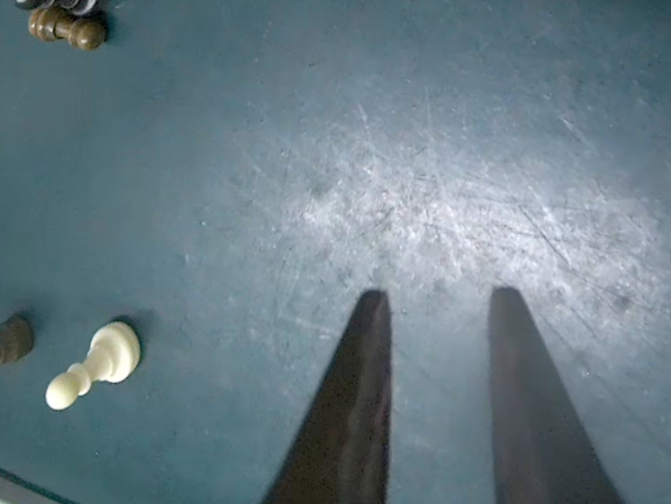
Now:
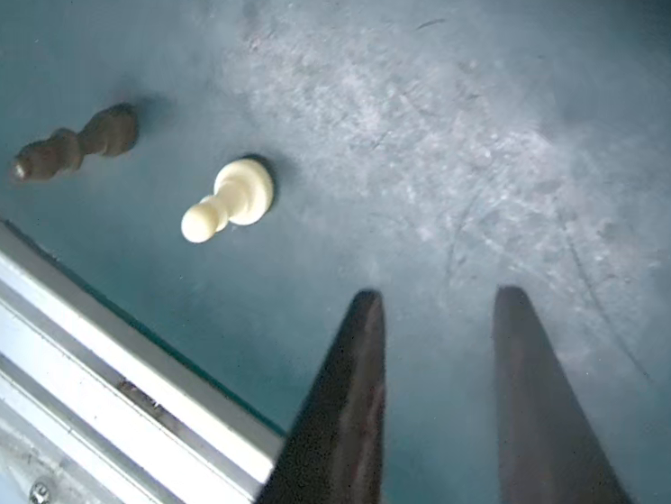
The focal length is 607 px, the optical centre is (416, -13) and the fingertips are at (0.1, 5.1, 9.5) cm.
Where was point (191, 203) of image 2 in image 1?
[58, 377]
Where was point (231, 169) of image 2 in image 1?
[98, 336]
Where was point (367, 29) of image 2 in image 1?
[161, 179]
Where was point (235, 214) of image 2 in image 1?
[101, 373]
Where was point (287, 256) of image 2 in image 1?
[165, 395]
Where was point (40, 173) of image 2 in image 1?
out of view
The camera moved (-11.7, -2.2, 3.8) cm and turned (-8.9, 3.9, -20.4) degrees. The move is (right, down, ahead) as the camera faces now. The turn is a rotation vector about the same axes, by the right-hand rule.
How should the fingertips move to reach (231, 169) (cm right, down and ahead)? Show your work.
Same point in image 1: (98, 336)
Lens distortion: small
With the camera's turn undone = (98, 336) rotated by (8.9, -3.9, 20.4) degrees = (-21, 100)
Parallax in x = -21 - 231 = -252 px
Pixels from centre = -21 - 416 = -437 px
Depth = (focal length * move right - pixels from centre * move ahead) / parallax = (607 * (-11.7) - (-437) * 3.8) / (-252) = (-7101.9 - (-1660.6)) / (-252) = -5441.3 / (-252) = 21.6 cm
Right of the camera ≈ -6.6 cm
Down from the camera ≈ 6.1 cm
Offset = (right, down, depth) - fingertips = (-6.6, 6.1, 21.6) - (0.1, 5.1, 9.5) = (-6.7, 1.0, 12.1) cm
If I closed now, would that point be between the fingertips? no
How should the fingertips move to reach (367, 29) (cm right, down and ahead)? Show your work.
Same point in image 1: (161, 179)
Lens distortion: small
With the camera's turn undone = (161, 179) rotated by (8.9, -3.9, 20.4) degrees = (83, -22)
Parallax in x = 83 - 367 = -284 px
Pixels from centre = 83 - 416 = -333 px
Depth = (focal length * move right - pixels from centre * move ahead) / parallax = (607 * (-11.7) - (-333) * 3.8) / (-284) = (-7101.9 - (-1265.4)) / (-284) = -5836.5 / (-284) = 20.6 cm
Right of the camera = (x - centre x) * depth / focal length = (367 - 416) * 20.6 / 607 = -1.7 cm
Down from the camera = (y - centre y) * depth / focal length = (29 - (-13)) * 20.6 / 607 = 1.4 cm
Offset = (right, down, depth) - fingertips = (-1.7, 1.4, 20.6) - (0.1, 5.1, 9.5) = (-1.8, -3.7, 11.1) cm
If I closed now, would that point be between the fingertips? no
